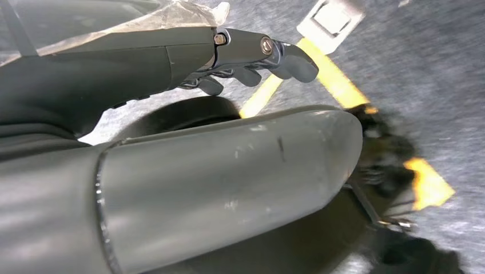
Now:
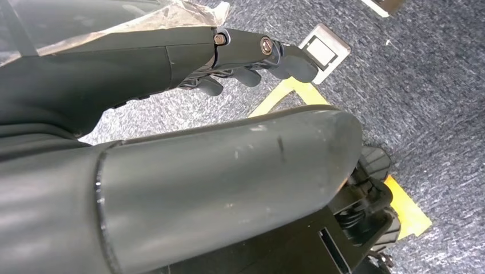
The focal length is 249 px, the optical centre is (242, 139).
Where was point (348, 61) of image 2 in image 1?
[364, 25]
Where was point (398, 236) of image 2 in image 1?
[417, 207]
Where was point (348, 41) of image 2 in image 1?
[363, 3]
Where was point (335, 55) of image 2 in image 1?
[349, 19]
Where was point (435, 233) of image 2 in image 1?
[458, 202]
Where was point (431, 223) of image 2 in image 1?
[454, 192]
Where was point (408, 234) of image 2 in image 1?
[427, 205]
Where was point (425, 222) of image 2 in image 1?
[447, 192]
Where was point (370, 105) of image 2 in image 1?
[388, 71]
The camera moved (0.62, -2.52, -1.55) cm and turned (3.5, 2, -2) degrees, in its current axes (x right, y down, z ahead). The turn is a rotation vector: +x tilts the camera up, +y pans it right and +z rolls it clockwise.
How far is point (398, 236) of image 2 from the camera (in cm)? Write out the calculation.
Match in image 1: (417, 207)
Lens distortion: small
Corrected for the turn = (417, 207) rotated by (-3.5, -2, 2) degrees = (405, 228)
Shift in y = 228 - 236 = -8 px, too small to triangulate
Estimated depth ≈ 53.8 cm
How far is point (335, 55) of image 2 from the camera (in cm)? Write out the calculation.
Match in image 1: (349, 19)
Lens distortion: small
Corrected for the turn = (349, 19) rotated by (-3.5, -2, 2) degrees = (340, 42)
Shift in y = 42 - 55 = -13 px
Pixels from centre = 42 - 139 = -97 px
Depth = (focal length * move down - pixels from centre * move ahead) / shift = (249 * (-2.52) - (-97) * (-1.55)) / (-13) = (-627.48 - 150.35) / (-13) = -777.83 / (-13) = 59.8 cm
